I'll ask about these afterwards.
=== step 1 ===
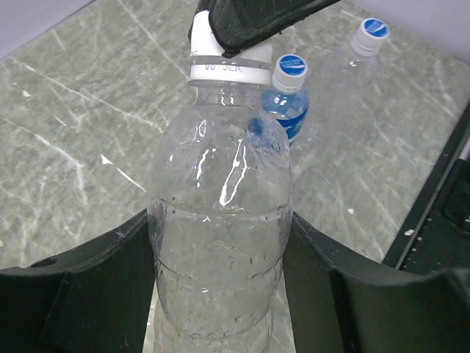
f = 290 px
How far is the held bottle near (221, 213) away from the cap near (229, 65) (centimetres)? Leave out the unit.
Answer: 5.1
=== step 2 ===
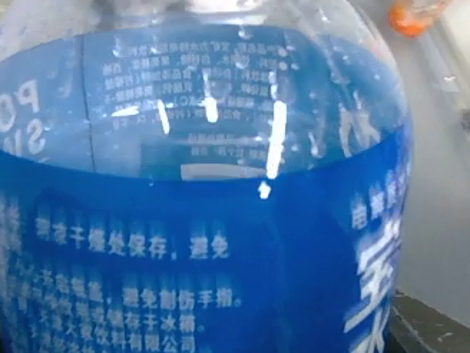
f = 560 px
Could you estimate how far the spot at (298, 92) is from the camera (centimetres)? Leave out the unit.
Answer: 5.7
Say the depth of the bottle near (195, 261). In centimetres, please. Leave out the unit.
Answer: 5.4
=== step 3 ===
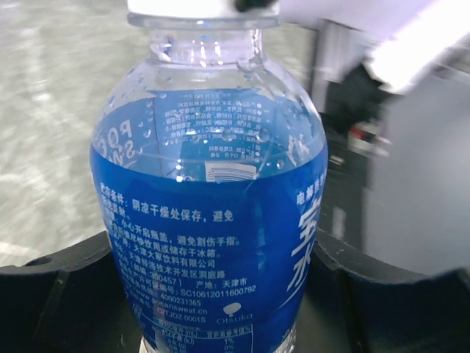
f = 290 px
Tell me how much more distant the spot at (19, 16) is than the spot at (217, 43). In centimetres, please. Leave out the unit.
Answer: 44.6
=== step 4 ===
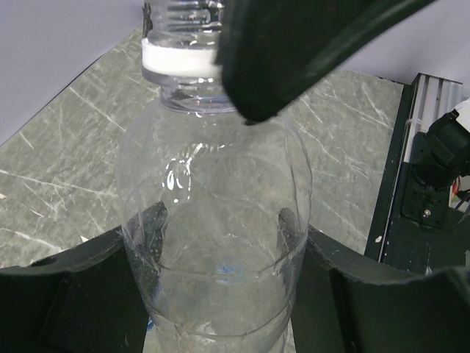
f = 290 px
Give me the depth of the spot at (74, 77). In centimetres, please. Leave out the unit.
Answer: 68.2
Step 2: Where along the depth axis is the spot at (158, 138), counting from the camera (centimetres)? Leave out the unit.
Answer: 5.4
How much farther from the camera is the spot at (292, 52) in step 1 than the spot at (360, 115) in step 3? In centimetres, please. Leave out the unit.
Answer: 9.3
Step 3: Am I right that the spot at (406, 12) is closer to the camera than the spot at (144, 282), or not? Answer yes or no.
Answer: no
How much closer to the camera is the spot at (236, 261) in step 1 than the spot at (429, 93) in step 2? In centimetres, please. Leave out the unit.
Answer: 72.9
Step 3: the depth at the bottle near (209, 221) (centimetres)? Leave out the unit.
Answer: 5.4
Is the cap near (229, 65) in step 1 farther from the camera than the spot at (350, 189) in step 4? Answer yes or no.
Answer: no
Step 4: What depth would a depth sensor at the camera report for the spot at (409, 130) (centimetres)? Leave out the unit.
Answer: 58.1
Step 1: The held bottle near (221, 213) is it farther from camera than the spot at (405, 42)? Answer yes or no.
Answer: no
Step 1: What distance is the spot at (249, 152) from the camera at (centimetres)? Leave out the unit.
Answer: 9.7
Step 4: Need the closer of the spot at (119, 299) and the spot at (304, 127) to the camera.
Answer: spot at (119, 299)
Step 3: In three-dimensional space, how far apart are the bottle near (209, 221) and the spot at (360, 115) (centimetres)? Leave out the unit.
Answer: 47.3
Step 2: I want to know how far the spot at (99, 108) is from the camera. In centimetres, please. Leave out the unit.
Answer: 5.6
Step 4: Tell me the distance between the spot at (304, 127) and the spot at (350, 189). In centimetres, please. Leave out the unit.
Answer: 16.2
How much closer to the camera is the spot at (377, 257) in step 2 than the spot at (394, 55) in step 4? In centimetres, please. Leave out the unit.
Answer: 58.9
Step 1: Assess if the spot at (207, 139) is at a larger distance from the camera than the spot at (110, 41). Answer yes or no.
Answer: no
